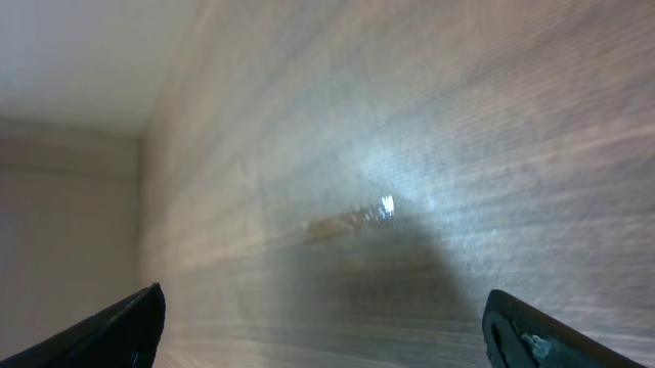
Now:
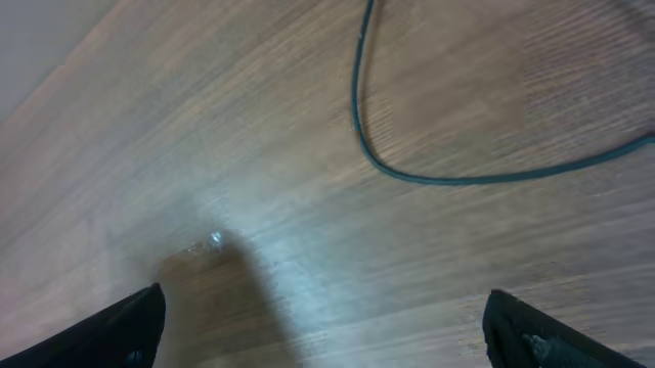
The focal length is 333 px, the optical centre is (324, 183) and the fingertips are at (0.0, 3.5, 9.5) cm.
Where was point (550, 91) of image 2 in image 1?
out of view
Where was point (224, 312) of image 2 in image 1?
[398, 309]
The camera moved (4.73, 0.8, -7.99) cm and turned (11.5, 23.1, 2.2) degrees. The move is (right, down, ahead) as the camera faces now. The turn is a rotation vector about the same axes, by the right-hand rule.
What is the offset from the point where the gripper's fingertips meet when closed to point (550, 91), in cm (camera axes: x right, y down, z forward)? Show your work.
Same point in image 1: out of view, so can't triangulate
Estimated depth ≈ 17.1 cm
Right of the camera = (x - centre x) × depth / focal length = (550 - 324) × 17.1 / 333 = 11.6 cm
Down from the camera = (y - centre y) × depth / focal length = (91 - 183) × 17.1 / 333 = -4.7 cm
Offset = (right, down, depth) - fingertips = (11.6, -4.7, 17.1) - (0.0, 3.5, 9.5) = (11.6, -8.2, 7.6) cm
Would closing now pinch that exact spot? no
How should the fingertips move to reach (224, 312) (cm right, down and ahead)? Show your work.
Same point in image 1: (398, 309)
Lens distortion: small
With the camera's turn undone = (398, 309) rotated by (-11.5, -23.1, -2.2) degrees = (269, 391)
Parallax in y = 391 - 312 = 79 px
Pixels from centre = 391 - 183 = 208 px
Depth = (focal length × move down - pixels from centre × move ahead) / parallax = (333 × 0.8 - 208 × (-7.99)) / 79 = (266.4 - (-1661.92)) / 79 = 1928.32 / 79 = 24.4 cm
Right of the camera = (x - centre x) × depth / focal length = (224 - 324) × 24.4 / 333 = -7.3 cm
Down from the camera = (y - centre y) × depth / focal length = (312 - 183) × 24.4 / 333 = 9.5 cm
Offset = (right, down, depth) - fingertips = (-7.3, 9.5, 24.4) - (0.0, 3.5, 9.5) = (-7.3, 6.0, 14.9) cm
Would closing now pinch that exact spot? no
